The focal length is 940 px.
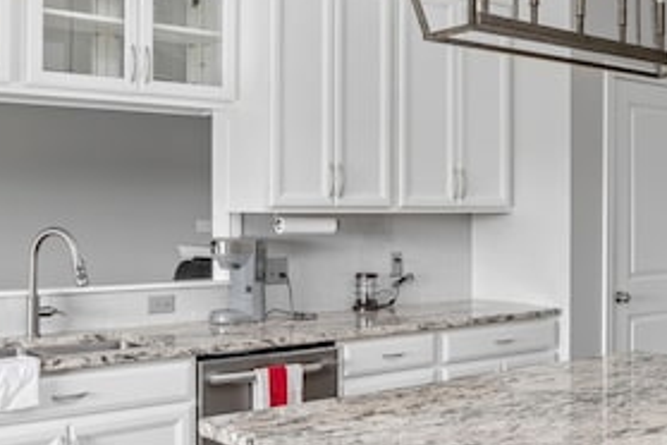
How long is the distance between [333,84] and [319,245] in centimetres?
80

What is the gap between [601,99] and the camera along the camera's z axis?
4.61 meters

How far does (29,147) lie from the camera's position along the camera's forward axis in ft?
12.6

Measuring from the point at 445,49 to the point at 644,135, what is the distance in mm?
1268

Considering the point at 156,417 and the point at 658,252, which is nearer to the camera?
the point at 156,417

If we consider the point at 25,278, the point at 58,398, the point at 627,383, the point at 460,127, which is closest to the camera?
the point at 627,383

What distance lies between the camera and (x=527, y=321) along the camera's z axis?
14.4ft

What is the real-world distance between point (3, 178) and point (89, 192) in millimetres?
333

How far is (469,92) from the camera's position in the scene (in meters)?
4.49

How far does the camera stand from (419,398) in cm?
234

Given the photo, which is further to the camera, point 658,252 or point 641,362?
point 658,252

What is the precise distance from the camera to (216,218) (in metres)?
4.10

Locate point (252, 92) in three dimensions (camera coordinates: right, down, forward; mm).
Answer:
(-325, -534, 3871)

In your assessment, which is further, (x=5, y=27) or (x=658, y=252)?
(x=658, y=252)

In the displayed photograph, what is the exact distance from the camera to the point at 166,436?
333cm

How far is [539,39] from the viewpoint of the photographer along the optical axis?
1971mm

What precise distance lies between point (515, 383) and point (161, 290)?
1.88 m

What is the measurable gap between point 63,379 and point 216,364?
0.53 m

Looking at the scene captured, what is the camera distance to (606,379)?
2.56 meters

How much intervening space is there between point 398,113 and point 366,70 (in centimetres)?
25

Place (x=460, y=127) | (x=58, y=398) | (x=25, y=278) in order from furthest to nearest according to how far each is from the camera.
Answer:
(x=460, y=127)
(x=25, y=278)
(x=58, y=398)

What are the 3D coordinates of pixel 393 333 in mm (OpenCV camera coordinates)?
(251, 455, 3840)

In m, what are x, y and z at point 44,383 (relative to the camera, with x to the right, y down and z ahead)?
(-0.91, 0.51, 3.08)
